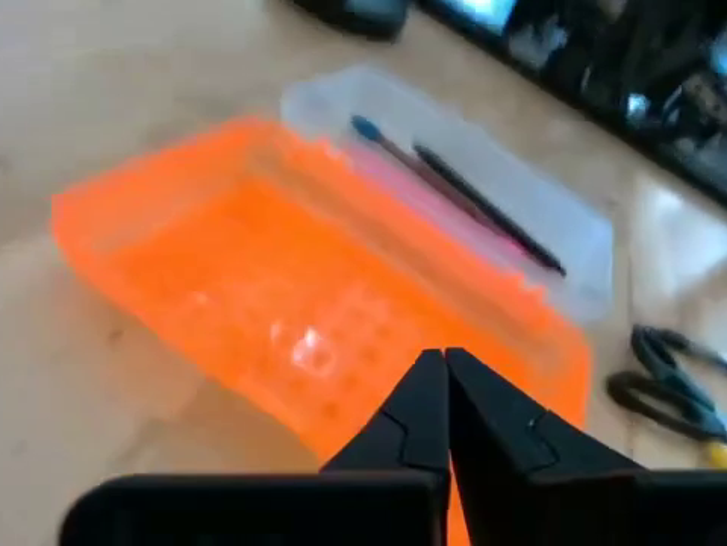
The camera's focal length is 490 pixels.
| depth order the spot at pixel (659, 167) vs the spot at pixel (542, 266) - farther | The spot at pixel (659, 167). |
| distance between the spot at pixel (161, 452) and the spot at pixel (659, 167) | 72.0 cm. |
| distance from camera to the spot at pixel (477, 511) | 7.8 cm. |
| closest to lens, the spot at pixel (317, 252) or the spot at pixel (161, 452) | The spot at pixel (161, 452). |
